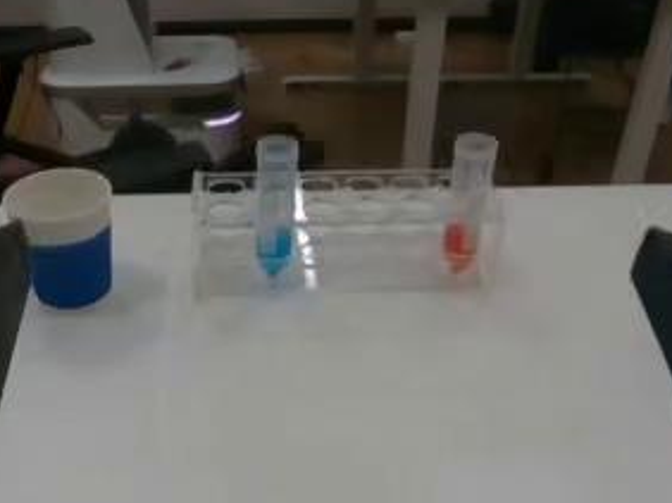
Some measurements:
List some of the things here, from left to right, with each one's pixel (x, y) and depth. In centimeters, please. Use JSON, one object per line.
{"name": "blue and white cup", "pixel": [65, 215], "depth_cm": 58.5}
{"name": "tube with blue liquid", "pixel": [277, 156], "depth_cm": 55.3}
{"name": "tube with red liquid", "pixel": [475, 153], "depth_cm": 55.0}

